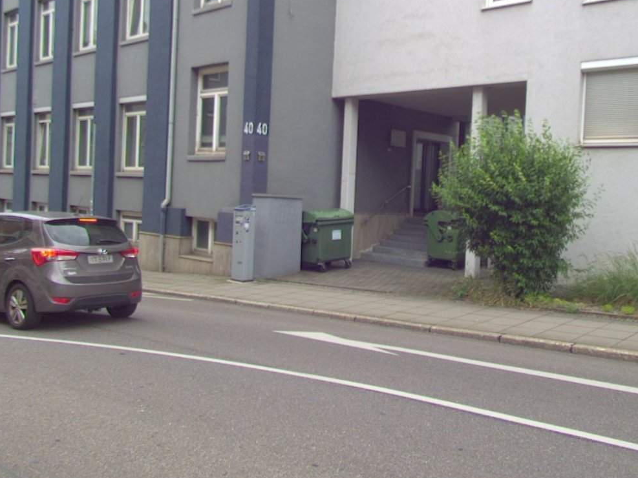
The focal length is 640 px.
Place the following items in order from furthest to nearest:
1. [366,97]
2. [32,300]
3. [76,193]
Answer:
[76,193], [366,97], [32,300]

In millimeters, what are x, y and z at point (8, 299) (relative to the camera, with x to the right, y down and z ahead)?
(-4211, 782, 9032)

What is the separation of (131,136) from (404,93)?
9.12 m

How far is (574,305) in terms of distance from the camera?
32.5ft

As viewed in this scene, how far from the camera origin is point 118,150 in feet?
64.1

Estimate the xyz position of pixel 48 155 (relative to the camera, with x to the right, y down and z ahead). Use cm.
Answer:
(-914, -279, 2223)

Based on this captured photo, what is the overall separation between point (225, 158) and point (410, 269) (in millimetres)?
5294

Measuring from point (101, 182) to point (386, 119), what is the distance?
875 centimetres

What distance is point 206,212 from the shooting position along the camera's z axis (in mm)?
16441

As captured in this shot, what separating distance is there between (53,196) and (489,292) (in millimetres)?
16201

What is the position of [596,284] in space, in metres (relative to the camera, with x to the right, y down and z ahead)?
(4.62, 0.74, 10.57)

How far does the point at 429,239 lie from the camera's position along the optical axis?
16.4 meters

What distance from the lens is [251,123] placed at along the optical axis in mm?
15004

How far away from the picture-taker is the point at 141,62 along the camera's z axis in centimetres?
1838

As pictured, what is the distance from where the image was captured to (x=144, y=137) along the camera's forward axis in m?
20.5

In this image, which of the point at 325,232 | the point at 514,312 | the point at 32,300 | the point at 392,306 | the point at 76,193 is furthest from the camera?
the point at 76,193

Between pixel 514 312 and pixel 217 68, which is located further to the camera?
pixel 217 68

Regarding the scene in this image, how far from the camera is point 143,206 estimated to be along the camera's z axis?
719 inches

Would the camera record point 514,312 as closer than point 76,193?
Yes

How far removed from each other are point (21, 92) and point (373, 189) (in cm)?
1414

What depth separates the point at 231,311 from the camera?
11310 millimetres

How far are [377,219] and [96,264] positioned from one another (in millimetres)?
11061
